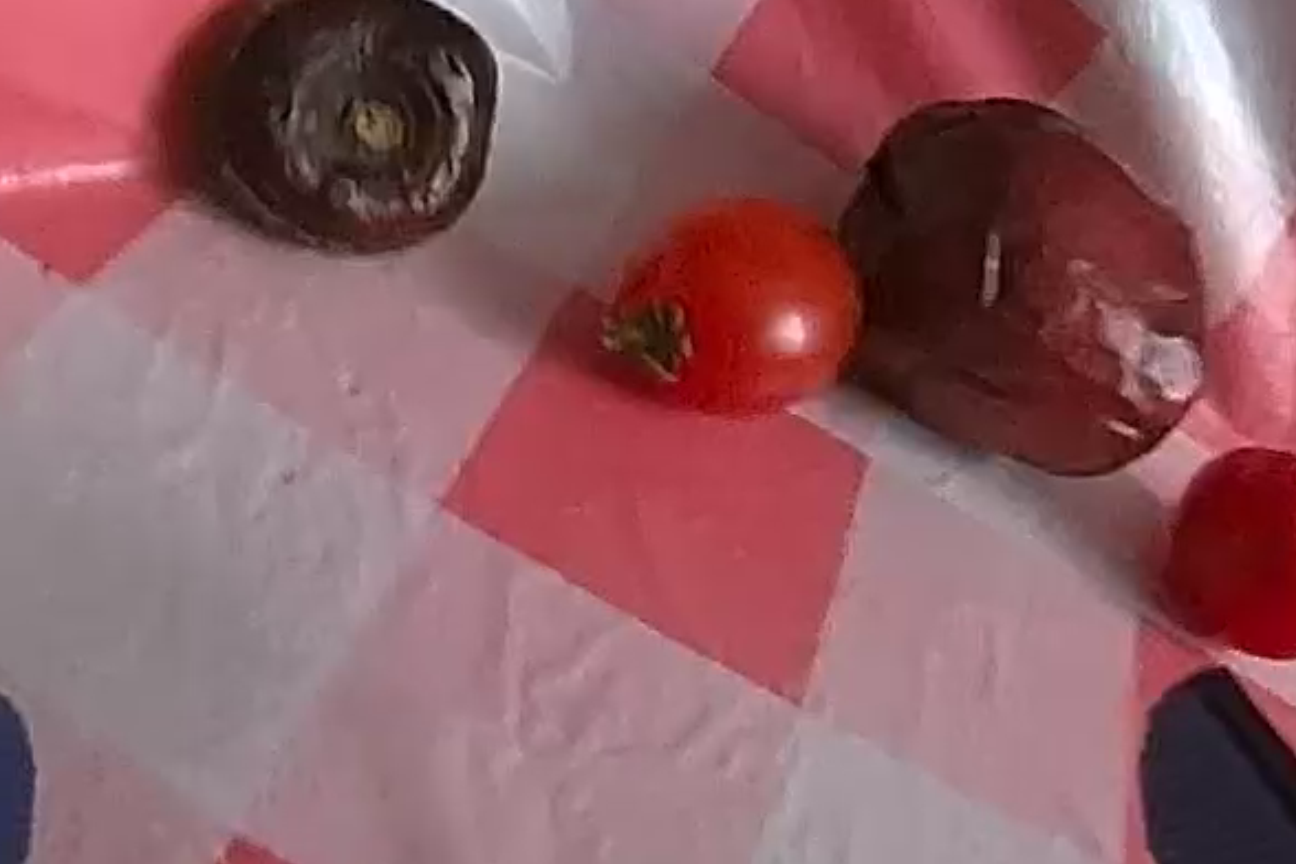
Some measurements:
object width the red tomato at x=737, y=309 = 0.034 m
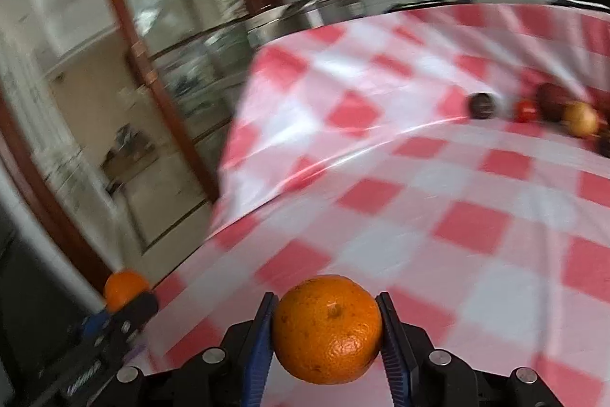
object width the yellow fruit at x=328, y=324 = 0.038 m
